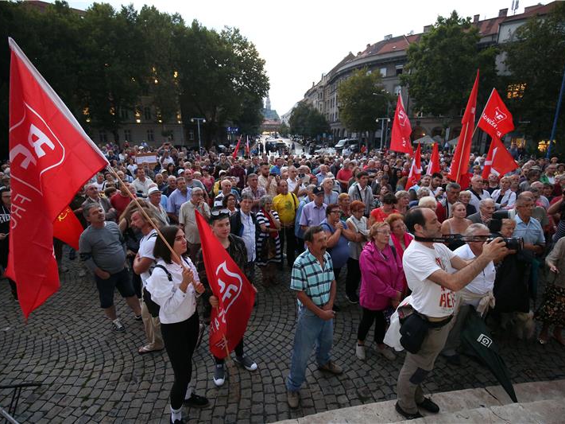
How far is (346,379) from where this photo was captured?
3.76 metres

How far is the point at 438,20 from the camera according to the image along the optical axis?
35643mm

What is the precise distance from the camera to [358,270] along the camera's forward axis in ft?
17.6

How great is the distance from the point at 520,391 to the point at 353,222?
2806 mm

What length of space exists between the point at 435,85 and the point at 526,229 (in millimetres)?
36423

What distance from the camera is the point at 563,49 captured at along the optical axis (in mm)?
25852

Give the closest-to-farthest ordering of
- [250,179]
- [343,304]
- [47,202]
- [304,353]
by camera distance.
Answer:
[47,202] → [304,353] → [343,304] → [250,179]

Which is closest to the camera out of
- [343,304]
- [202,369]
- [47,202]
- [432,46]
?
[47,202]

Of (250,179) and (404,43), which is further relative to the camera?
(404,43)

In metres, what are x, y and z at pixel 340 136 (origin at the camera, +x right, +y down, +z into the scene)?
(13.58, -17.66, 73.64)

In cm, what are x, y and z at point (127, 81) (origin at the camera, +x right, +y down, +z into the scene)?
(-1595, -1342, 3239)

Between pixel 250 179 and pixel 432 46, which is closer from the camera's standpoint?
pixel 250 179

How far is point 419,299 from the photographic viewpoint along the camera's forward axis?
285 cm

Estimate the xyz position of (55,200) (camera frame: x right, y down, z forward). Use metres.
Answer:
(-1.95, -0.10, 2.70)

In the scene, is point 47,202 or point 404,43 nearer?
point 47,202

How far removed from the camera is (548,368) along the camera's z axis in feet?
12.9

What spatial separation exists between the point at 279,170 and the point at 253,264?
7.16 m

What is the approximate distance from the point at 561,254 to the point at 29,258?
6.00 m

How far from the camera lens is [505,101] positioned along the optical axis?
31508 millimetres

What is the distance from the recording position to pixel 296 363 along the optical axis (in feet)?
10.9

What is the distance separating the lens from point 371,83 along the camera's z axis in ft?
144

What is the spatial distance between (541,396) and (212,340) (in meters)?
3.59

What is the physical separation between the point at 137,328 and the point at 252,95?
4115 centimetres
